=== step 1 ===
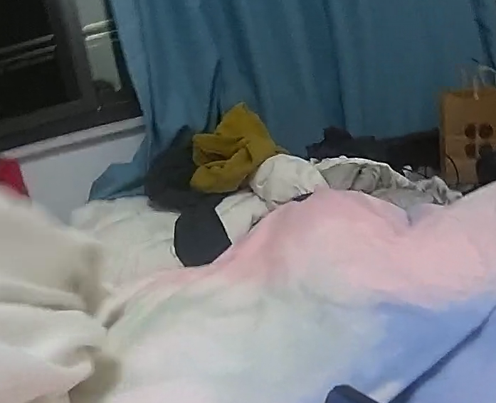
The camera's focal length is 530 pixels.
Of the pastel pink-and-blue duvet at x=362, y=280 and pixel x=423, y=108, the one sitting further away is pixel x=423, y=108.
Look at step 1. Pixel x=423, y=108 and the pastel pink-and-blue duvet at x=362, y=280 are 150cm apart.
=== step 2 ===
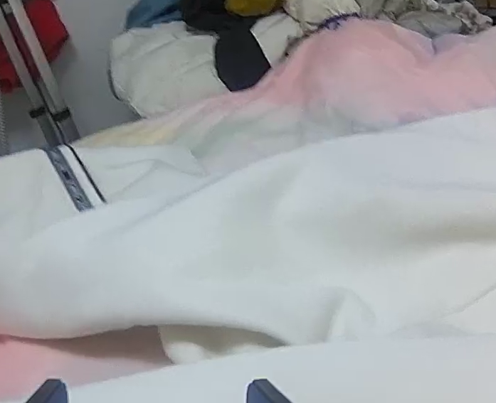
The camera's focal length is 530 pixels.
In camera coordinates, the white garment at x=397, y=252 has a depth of 35cm.
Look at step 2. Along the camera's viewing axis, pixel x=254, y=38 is 118cm out.
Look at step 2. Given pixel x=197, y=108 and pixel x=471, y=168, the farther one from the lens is pixel x=197, y=108.
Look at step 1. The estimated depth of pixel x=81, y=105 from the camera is 169cm.
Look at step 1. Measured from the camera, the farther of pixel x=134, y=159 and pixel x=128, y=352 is pixel x=134, y=159.
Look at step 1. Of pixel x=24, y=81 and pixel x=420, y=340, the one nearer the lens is pixel x=420, y=340.
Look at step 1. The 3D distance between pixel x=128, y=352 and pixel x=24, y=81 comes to 153cm.
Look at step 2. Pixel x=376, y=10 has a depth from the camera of 116cm.
